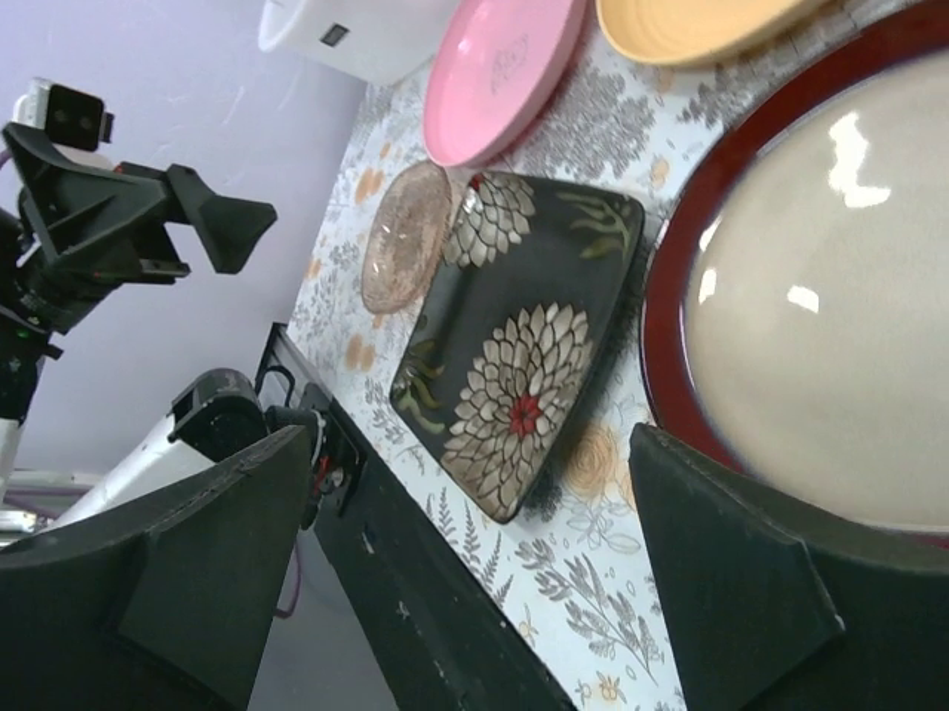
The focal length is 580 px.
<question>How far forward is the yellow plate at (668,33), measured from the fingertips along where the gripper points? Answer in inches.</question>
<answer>around 10.6 inches</answer>
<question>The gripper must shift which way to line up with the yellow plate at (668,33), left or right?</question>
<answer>right</answer>
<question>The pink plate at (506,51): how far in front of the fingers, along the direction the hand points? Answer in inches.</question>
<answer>around 16.9 inches</answer>
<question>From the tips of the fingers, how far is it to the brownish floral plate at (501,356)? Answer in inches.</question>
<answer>around 9.3 inches</answer>
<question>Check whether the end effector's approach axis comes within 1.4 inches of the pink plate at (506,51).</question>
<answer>no</answer>
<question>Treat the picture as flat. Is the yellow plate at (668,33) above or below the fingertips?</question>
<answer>above</answer>
